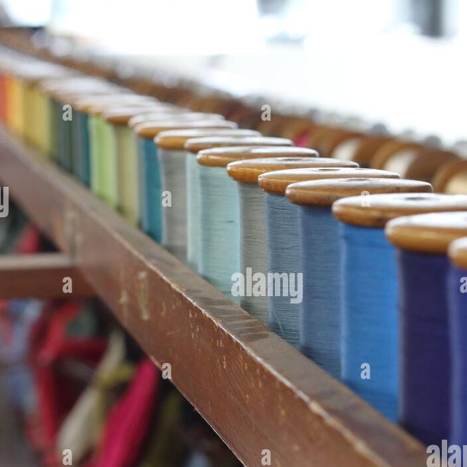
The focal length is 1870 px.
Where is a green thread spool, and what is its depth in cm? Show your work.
Pixel: (227, 210)
Opposite edges: (210, 281), (243, 146)
Apparent span = sqrt((243 - 210)^2 + (281 - 146)^2) = 139 px
Real span ≈ 9.6 cm
Depth = focal length * real span / apparent span = 1870 * 9.6 / 139 = 129.2 cm
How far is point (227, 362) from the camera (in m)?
1.17
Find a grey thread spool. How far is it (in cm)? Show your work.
Pixel: (258, 218)
Opposite edges: (241, 306), (277, 157)
Apparent span = sqrt((277 - 241)^2 + (306 - 157)^2) = 153 px
Real span ≈ 9.9 cm
Depth = focal length * real span / apparent span = 1870 * 9.9 / 153 = 121.0 cm
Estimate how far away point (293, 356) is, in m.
1.11
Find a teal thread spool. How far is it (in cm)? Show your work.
Pixel: (330, 255)
Opposite edges: (307, 357), (359, 171)
Apparent span = sqrt((359 - 307)^2 + (357 - 171)^2) = 193 px
Real span ≈ 11.3 cm
Depth = focal length * real span / apparent span = 1870 * 11.3 / 193 = 109.5 cm
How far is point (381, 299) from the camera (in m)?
1.03
